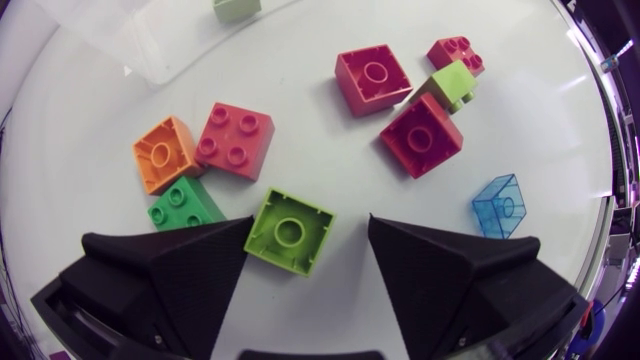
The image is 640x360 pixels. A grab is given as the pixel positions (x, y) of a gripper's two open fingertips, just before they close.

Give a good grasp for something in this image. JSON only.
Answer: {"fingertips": [[383, 81], [445, 202]]}

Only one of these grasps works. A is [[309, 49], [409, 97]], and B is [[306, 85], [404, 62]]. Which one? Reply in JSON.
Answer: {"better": "B", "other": "blocked"}

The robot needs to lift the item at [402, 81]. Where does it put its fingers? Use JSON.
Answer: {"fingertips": [[325, 118], [404, 64]]}

